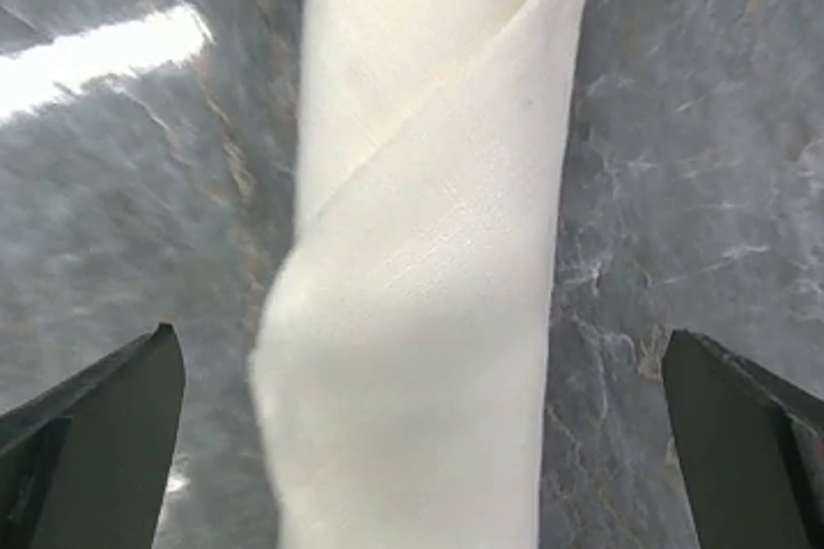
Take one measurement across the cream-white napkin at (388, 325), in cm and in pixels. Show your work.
Actual size: about 5.7 cm
Endpoints: (264, 316), (545, 338)
Size in pixels = sqrt((545 - 264)^2 + (338 - 316)^2) = 282 px
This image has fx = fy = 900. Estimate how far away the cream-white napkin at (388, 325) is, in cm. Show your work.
Depth = focal length * actual size / size in pixels = 900 * 5.7 / 282 = 18.2 cm
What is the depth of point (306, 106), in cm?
18.7
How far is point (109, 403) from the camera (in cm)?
11.9
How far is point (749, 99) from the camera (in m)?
0.226
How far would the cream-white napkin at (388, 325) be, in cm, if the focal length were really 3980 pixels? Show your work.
Depth = focal length * actual size / size in pixels = 3980 * 5.7 / 282 = 80.4 cm
